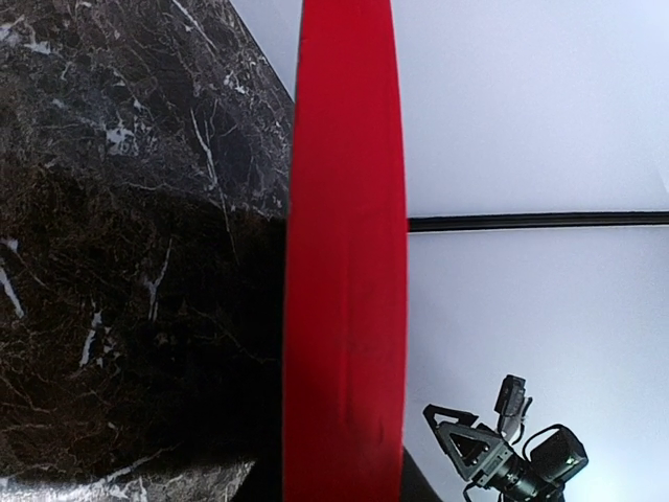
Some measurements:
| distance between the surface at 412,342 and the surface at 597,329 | 0.49 m. |
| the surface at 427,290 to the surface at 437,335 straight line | 0.12 m. |
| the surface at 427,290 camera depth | 0.90 m. |
